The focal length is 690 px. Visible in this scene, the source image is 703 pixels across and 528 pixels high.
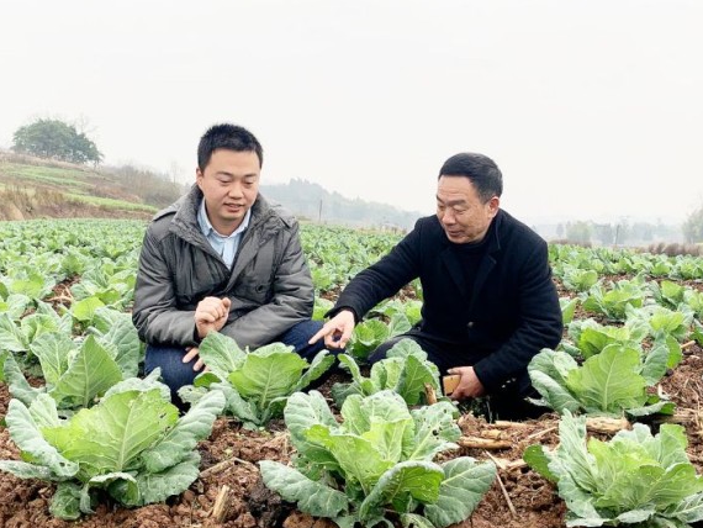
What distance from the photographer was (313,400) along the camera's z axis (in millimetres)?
2279

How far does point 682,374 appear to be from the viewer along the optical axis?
4044mm

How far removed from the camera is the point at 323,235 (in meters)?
21.9

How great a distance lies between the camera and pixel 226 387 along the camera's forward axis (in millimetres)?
2813

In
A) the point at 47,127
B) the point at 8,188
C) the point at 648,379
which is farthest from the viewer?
the point at 47,127

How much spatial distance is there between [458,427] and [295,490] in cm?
80

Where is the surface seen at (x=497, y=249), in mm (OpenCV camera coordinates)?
(735, -71, 3476)

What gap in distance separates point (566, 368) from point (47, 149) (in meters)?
82.4

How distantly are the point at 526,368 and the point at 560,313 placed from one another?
335 mm

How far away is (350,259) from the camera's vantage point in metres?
12.9

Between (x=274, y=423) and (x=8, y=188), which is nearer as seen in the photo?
(x=274, y=423)

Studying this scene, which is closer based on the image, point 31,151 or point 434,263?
point 434,263

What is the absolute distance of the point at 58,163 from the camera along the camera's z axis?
6703 cm

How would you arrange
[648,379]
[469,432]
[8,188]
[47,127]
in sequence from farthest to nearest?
1. [47,127]
2. [8,188]
3. [648,379]
4. [469,432]

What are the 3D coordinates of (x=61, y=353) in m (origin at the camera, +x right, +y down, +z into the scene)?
(-1.28, 0.39, 3.05)

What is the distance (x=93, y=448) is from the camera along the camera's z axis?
1.99m

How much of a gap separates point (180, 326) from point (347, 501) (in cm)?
162

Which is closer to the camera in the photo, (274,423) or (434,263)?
(274,423)

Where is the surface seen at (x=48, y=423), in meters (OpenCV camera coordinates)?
(-0.94, 0.50, 2.16)

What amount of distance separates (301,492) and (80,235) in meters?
13.7

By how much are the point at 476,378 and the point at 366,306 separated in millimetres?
650

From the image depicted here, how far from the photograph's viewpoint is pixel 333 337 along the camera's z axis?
3.35 m

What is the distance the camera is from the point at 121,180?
2718 inches
